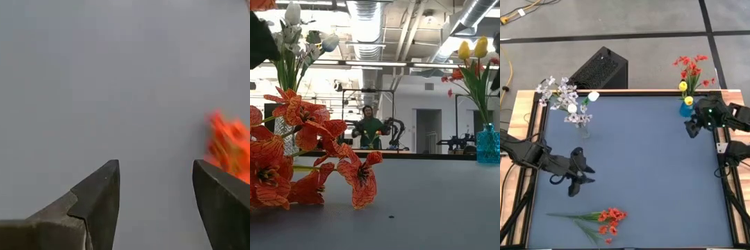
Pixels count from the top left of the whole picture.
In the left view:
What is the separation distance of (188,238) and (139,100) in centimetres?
16.7

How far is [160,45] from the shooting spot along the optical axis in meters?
0.364

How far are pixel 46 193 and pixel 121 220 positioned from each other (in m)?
0.076

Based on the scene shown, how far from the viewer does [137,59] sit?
33.8 centimetres

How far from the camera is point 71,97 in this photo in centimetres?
28.6

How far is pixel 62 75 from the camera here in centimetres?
29.8

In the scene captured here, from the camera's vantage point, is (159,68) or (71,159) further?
(159,68)

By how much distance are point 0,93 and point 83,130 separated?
0.321ft

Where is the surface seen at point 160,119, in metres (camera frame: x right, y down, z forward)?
(0.045, -0.007, 0.299)

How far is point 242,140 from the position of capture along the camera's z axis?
24.0 cm

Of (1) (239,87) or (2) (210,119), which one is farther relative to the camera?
(1) (239,87)

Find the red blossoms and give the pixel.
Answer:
(237, 149)

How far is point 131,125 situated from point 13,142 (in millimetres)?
127

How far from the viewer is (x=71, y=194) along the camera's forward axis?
0.239ft

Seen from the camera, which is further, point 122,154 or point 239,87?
point 239,87

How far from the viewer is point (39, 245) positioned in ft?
0.121

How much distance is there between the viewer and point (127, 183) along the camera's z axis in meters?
0.251

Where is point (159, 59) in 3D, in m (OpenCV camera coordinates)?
(0.050, -0.094, 0.348)
